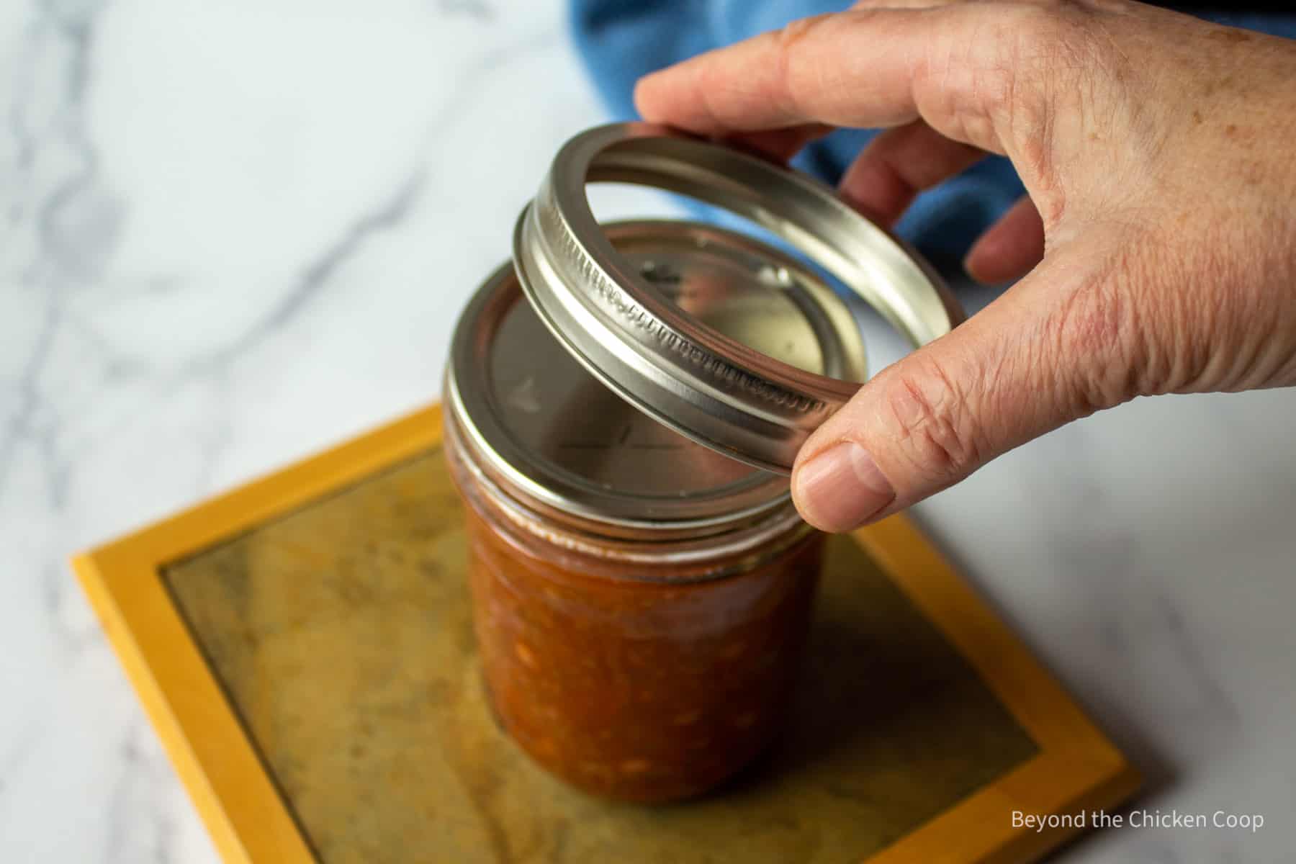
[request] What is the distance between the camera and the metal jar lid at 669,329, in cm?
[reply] 31.4
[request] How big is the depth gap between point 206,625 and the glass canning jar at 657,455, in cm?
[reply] 5.4
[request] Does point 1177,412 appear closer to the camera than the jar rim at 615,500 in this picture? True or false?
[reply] false
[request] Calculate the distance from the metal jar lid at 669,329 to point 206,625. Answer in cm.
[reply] 13.8
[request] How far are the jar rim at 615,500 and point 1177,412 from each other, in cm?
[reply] 17.7
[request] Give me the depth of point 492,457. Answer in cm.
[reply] 34.2
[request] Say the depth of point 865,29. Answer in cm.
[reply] 36.9
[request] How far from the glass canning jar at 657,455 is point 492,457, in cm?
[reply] 2.9
